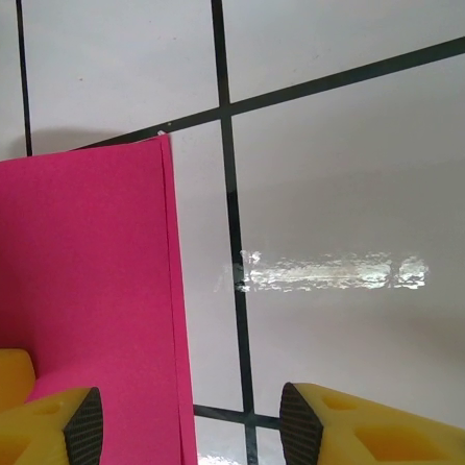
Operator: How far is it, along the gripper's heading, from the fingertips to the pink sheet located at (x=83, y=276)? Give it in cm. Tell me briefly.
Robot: 7.0 cm or so.
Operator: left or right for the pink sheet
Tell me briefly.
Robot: Left for the pink sheet.
